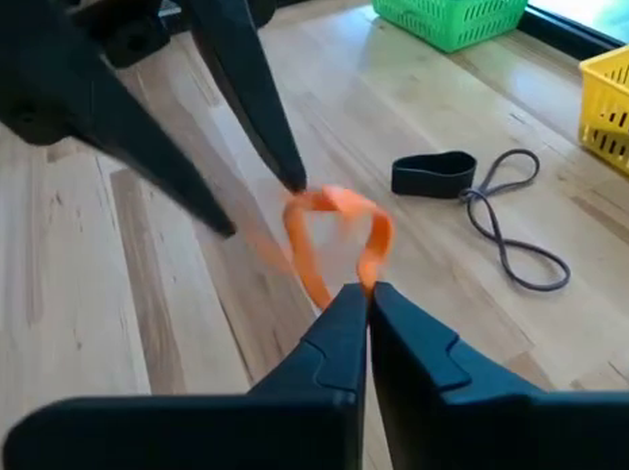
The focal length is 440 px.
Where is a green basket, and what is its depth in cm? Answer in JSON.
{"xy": [455, 15], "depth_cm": 38.1}
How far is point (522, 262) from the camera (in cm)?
24.7
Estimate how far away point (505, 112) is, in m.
0.345
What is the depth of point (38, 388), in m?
0.214
